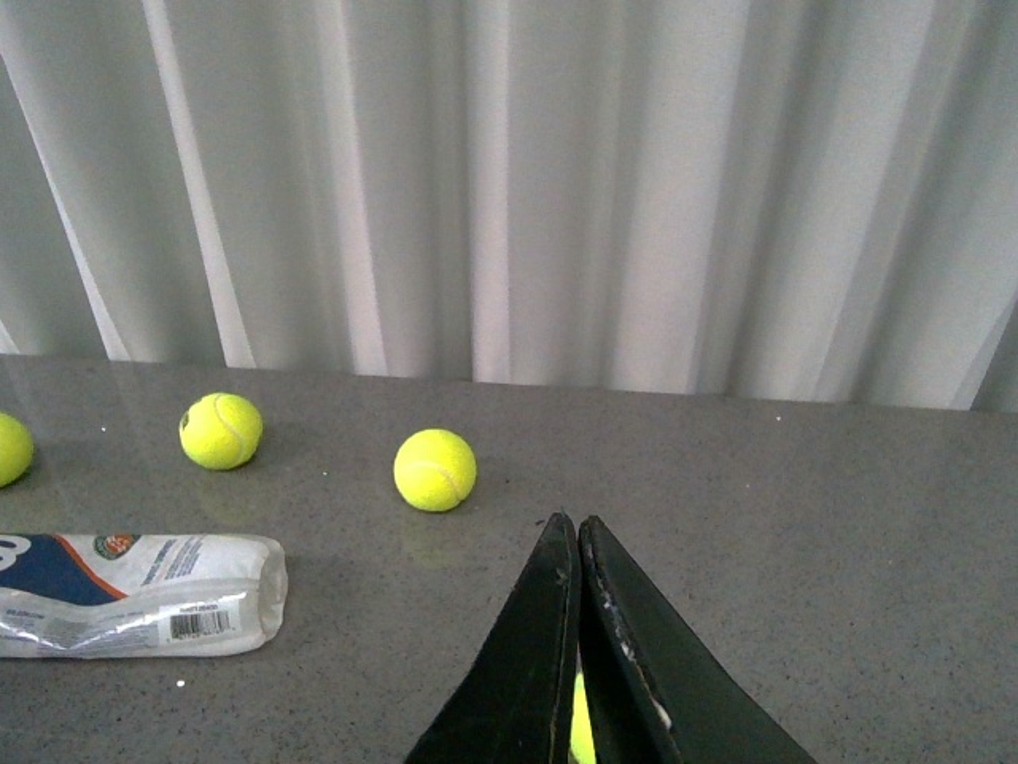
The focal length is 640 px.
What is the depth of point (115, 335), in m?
0.724
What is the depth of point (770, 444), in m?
0.632
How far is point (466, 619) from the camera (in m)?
0.437
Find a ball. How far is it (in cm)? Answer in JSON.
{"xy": [436, 465], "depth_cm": 50.5}
